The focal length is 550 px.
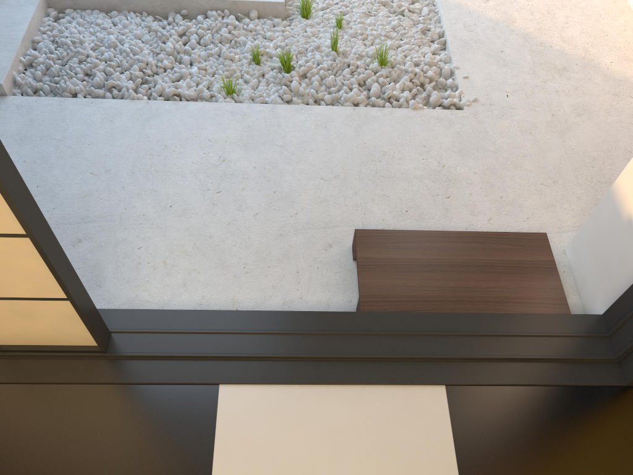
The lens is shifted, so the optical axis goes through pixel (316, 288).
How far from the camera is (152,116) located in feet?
7.72

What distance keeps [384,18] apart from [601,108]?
118 cm

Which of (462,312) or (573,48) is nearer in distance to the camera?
(462,312)

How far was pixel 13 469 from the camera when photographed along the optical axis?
143cm

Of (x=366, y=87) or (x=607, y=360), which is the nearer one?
(x=607, y=360)

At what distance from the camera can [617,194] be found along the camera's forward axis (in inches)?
69.0

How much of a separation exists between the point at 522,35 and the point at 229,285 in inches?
82.3

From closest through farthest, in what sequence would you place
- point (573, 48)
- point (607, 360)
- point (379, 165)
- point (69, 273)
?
point (69, 273), point (607, 360), point (379, 165), point (573, 48)

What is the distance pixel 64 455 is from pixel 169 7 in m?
2.30

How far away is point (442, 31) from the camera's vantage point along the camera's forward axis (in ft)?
9.29

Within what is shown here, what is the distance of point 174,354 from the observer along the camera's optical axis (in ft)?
5.25

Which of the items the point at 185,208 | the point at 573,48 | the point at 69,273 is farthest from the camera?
the point at 573,48

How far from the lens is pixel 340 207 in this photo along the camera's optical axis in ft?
7.01

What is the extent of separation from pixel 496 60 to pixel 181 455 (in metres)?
2.36

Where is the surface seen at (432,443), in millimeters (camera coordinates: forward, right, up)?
(1521, 323, -429)

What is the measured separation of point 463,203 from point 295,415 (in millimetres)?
1144

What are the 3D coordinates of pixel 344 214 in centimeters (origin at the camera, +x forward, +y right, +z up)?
(212, 11, 29)

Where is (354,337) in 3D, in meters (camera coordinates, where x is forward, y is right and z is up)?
(1.67, 0.12, -0.15)

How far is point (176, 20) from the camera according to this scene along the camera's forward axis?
2.78m

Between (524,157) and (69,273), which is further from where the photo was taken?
(524,157)

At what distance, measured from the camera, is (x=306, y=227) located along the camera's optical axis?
81.6 inches

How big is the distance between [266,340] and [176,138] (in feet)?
3.62

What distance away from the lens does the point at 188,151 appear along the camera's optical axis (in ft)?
7.40
